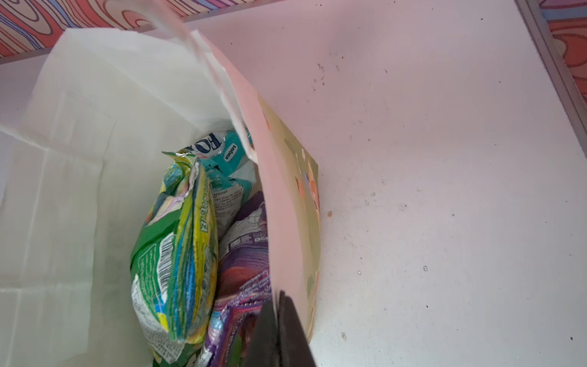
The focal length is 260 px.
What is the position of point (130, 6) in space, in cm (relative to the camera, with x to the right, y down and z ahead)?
(-33.5, -34.1, 47.9)

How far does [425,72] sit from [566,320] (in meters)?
0.318

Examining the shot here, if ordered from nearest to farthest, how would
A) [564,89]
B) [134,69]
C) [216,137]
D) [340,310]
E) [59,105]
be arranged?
[59,105]
[134,69]
[216,137]
[340,310]
[564,89]

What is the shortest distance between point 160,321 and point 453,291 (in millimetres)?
316

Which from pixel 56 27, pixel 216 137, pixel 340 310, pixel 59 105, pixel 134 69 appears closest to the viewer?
pixel 59 105

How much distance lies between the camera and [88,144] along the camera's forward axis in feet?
0.613

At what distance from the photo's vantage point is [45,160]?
0.162m

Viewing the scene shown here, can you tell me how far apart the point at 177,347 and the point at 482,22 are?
55.5 cm

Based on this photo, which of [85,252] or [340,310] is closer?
[85,252]

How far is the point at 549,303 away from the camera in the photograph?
313mm

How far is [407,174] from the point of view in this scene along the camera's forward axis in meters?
0.362

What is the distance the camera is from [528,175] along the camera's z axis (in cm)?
34.5

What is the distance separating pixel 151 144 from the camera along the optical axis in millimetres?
232

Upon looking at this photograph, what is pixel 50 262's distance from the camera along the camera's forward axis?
6.50 inches

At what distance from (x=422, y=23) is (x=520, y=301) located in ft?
1.244

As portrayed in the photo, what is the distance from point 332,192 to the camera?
368mm

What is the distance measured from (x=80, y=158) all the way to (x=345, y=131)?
320mm

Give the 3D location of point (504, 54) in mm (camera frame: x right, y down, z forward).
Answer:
(304, -177, 387)

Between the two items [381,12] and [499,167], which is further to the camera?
[381,12]

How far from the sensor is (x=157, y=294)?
17.4 cm

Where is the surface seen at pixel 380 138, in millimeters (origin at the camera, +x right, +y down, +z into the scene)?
(124, -62, 379)

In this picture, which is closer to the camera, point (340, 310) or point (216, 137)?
point (216, 137)

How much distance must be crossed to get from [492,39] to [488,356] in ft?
1.295
